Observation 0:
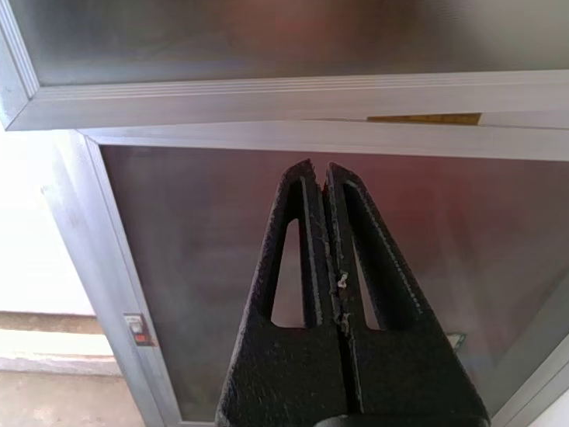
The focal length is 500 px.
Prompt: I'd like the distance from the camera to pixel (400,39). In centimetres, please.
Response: 35.9

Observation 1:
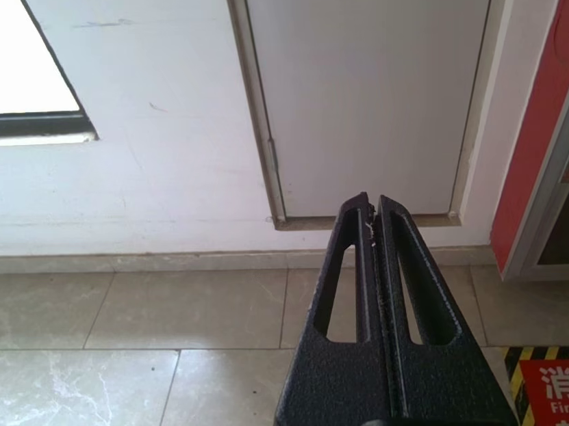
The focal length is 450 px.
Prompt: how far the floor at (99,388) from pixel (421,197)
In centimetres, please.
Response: 106.9

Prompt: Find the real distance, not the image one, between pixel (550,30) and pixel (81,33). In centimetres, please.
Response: 98.6

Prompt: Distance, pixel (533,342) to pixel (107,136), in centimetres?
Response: 128.4

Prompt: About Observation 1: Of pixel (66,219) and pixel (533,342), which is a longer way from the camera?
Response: pixel (66,219)

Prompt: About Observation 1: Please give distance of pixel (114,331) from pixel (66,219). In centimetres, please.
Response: 37.6

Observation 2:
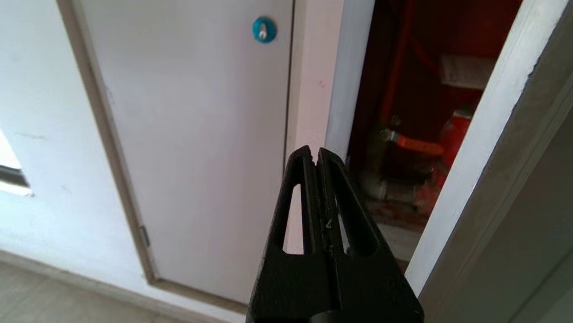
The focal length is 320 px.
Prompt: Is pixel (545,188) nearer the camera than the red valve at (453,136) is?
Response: yes

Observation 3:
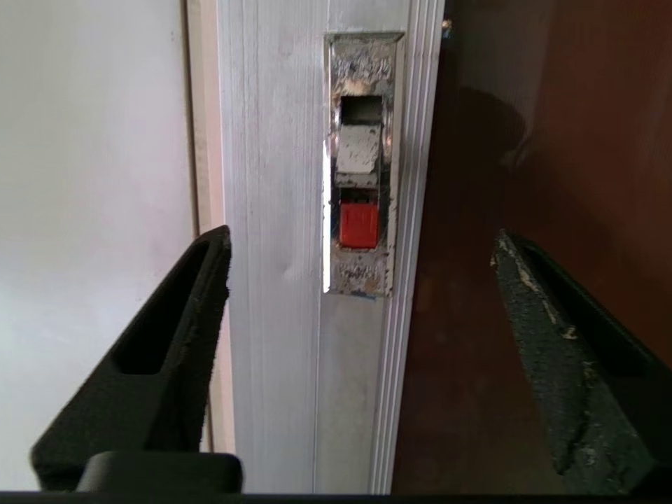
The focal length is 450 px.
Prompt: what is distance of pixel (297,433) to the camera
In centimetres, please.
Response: 19.6

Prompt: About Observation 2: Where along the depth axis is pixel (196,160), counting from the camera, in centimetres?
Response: 92.2

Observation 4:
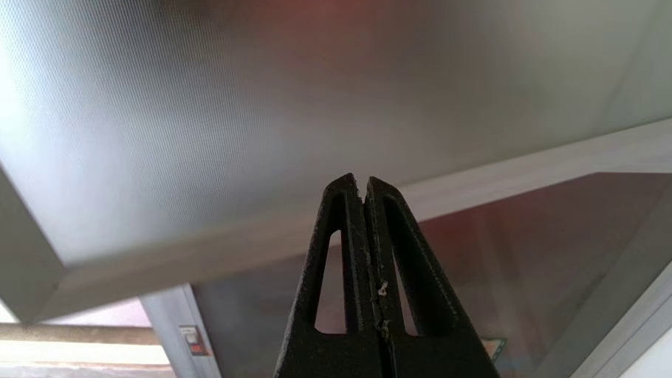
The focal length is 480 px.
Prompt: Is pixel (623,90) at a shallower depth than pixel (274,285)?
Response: yes

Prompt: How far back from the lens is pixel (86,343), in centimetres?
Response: 105.7

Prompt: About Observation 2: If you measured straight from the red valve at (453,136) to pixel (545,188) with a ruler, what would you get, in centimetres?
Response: 37.9

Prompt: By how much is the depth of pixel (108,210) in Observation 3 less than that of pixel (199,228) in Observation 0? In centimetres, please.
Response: 8.4

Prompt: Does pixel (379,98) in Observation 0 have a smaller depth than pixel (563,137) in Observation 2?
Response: no

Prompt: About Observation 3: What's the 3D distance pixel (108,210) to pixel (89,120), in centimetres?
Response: 8.5

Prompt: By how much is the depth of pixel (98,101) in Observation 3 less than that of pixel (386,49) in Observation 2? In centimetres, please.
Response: 14.6

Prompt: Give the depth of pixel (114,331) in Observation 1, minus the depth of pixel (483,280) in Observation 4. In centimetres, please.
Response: 85.8

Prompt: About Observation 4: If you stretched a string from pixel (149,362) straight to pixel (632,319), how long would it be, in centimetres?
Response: 99.1

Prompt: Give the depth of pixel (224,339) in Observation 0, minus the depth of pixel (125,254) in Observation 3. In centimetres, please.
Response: 25.2

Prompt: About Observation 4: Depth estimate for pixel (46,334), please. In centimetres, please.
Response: 106.6

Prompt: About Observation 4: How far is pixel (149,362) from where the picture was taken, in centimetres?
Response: 110.7

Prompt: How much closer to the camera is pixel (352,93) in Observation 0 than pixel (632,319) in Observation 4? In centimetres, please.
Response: 22.0

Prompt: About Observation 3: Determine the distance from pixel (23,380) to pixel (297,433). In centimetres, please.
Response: 48.2

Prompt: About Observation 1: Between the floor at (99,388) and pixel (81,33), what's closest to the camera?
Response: pixel (81,33)

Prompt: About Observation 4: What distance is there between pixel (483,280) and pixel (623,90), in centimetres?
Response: 27.1

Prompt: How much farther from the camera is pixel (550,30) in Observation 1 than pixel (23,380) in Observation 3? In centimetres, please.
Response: 34.5

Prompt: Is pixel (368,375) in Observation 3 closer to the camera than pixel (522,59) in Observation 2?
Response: no

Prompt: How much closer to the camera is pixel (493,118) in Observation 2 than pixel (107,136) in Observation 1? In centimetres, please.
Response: 104.6

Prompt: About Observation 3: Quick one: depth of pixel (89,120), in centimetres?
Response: 40.9

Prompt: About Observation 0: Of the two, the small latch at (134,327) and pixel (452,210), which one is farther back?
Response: small latch at (134,327)

